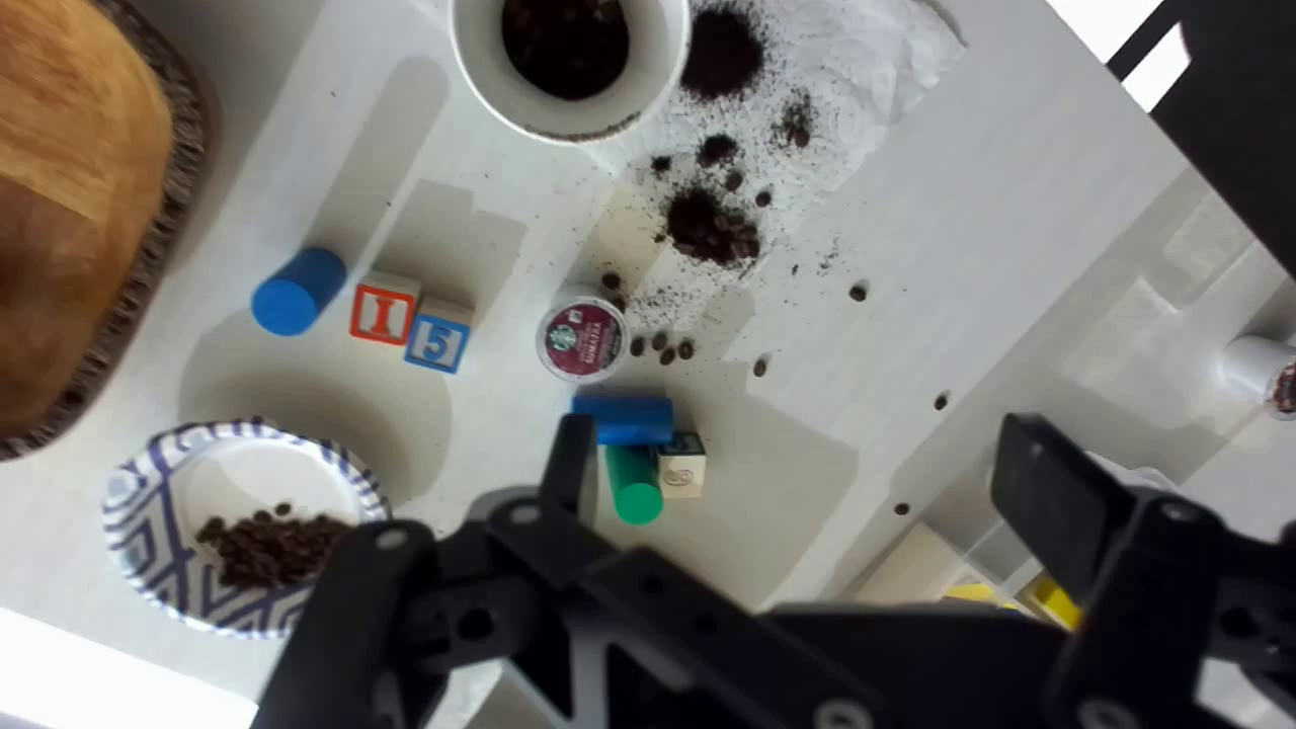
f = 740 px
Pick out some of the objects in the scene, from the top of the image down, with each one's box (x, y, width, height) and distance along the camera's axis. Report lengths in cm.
- white cup: [450, 0, 242, 146]; 30.4 cm
- wooden tray: [0, 0, 210, 461]; 34.9 cm
- white paper towel: [588, 0, 376, 330]; 40.2 cm
- coffee grounds: [681, 7, 84, 94]; 39.0 cm
- coffee grounds: [775, 91, 40, 57]; 41.0 cm
- coffee grounds: [697, 135, 41, 33]; 40.8 cm
- coffee grounds: [667, 187, 93, 78]; 41.5 cm
- wooden letter block: [349, 271, 72, 74]; 38.6 cm
- wooden letter block: [405, 301, 69, 73]; 39.7 cm
- blue rectangular block: [571, 396, 102, 50]; 42.9 cm
- patterned paper bowl: [102, 417, 288, 222]; 42.3 cm
- wooden letter block: [654, 432, 52, 66]; 44.5 cm
- coffee grounds: [196, 510, 155, 79]; 45.8 cm

